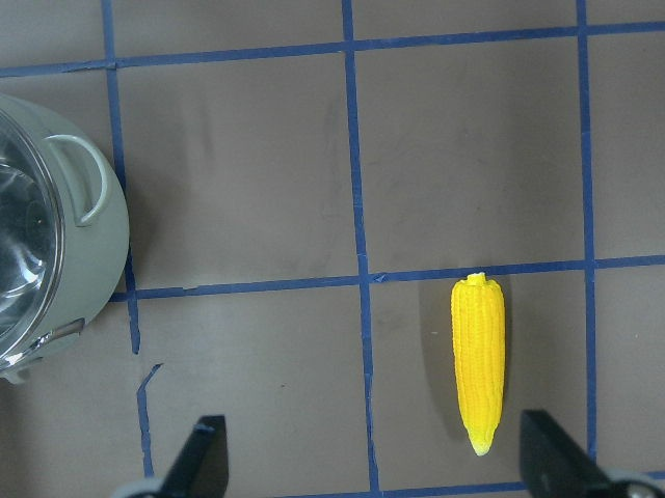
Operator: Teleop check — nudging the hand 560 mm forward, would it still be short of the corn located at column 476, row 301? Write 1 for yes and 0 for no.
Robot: 0
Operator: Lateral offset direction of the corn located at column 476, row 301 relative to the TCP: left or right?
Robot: Easy: right.
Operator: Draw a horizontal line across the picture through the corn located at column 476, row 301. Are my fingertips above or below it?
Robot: In the picture, the fingertips are below the corn located at column 476, row 301.
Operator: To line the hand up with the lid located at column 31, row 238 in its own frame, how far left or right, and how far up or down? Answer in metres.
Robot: You'd move 0.307 m left and 0.038 m up.
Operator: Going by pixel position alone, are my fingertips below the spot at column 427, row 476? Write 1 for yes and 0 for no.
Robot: 0.
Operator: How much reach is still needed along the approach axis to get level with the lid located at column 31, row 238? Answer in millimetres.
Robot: The lid located at column 31, row 238: 306 mm.
